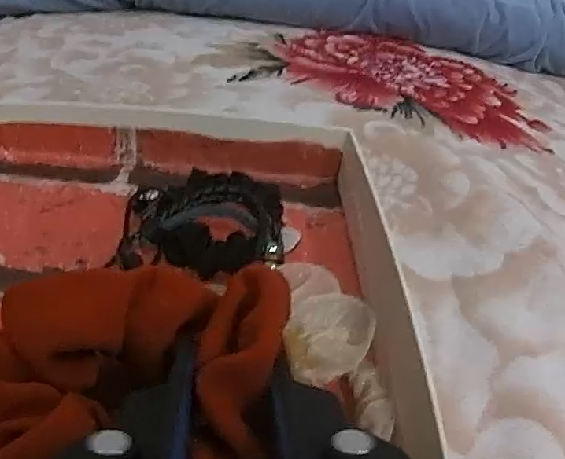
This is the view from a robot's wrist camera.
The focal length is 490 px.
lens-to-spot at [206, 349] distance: 4.3 inches
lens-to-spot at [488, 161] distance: 12.2 inches
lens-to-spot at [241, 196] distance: 8.2 inches
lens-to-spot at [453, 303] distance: 8.0 inches
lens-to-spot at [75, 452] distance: 2.8 inches
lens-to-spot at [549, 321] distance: 7.7 inches
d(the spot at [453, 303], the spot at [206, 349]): 5.2 inches
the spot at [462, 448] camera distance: 5.9 inches
